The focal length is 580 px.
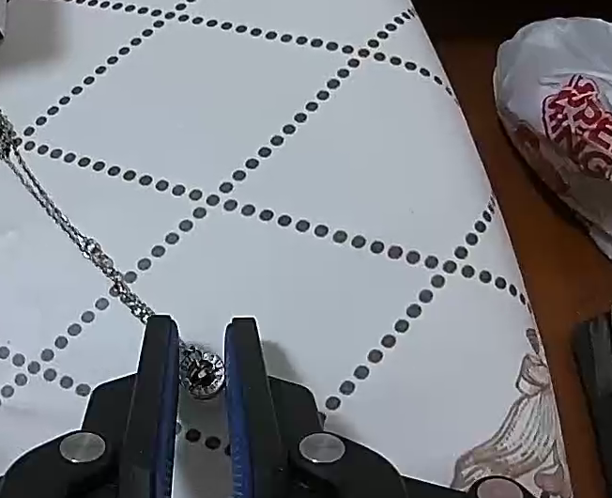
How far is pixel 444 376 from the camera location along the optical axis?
5.29 inches

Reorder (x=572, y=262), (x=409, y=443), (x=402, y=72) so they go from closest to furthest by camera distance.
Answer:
(x=409, y=443), (x=402, y=72), (x=572, y=262)

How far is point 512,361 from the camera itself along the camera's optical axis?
136 mm

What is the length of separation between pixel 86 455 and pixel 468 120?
664mm

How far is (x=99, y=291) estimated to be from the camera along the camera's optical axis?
13.9cm

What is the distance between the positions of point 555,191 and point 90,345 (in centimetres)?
56.5

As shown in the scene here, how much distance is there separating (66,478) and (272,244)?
0.09 m

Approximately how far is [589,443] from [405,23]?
1.783 feet

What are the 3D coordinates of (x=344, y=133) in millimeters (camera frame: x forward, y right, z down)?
(156, 11, -31)

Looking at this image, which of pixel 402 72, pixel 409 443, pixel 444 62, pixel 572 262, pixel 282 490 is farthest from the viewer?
pixel 444 62

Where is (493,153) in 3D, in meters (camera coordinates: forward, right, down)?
(0.656, 0.224, -0.106)

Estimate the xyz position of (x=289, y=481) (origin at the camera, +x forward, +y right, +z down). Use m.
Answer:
(0.080, -0.001, 0.034)

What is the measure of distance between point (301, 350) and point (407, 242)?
3.8 cm

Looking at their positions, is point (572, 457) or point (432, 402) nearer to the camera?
point (432, 402)

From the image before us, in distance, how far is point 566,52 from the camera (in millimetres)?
572

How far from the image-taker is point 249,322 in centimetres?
12.0

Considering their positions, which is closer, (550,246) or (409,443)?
(409,443)

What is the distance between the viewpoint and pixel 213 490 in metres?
0.12

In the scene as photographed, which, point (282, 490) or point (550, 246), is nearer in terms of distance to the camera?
point (282, 490)

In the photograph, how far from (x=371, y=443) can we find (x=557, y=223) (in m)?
0.57

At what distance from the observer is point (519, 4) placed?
0.73 meters

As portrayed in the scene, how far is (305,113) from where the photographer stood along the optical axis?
15.8 centimetres

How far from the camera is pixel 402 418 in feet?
0.43
